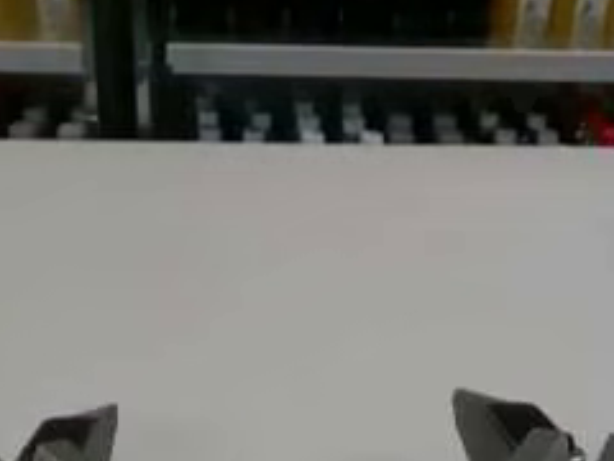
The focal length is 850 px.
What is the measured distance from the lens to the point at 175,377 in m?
0.402

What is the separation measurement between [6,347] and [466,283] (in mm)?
253

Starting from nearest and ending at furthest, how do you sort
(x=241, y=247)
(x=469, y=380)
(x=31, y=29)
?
(x=469, y=380)
(x=241, y=247)
(x=31, y=29)

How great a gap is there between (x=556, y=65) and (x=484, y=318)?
2.468 feet

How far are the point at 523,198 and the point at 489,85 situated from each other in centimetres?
82.5

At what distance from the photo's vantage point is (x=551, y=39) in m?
1.145

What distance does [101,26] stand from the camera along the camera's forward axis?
3.261 ft

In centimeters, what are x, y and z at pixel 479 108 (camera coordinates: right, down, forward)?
(27.1, -19.2, 135.8)

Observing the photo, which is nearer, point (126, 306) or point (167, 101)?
point (126, 306)

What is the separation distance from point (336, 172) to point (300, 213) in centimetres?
6.6

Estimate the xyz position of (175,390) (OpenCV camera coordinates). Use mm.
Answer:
(-62, 74, 393)

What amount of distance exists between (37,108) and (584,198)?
92.9 cm

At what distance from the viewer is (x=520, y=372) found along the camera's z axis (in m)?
0.420

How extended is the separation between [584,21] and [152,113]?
57.7cm

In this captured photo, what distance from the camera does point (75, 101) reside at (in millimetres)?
1322

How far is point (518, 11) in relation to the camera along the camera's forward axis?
111.8cm

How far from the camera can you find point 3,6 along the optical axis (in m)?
1.083

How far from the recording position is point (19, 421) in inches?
14.53

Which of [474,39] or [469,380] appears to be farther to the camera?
[474,39]

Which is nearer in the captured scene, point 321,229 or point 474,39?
point 321,229

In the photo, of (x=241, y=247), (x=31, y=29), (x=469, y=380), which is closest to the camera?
(x=469, y=380)

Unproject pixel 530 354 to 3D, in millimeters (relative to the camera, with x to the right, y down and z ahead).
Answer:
(112, 63, 433)

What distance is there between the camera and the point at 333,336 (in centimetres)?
43.9
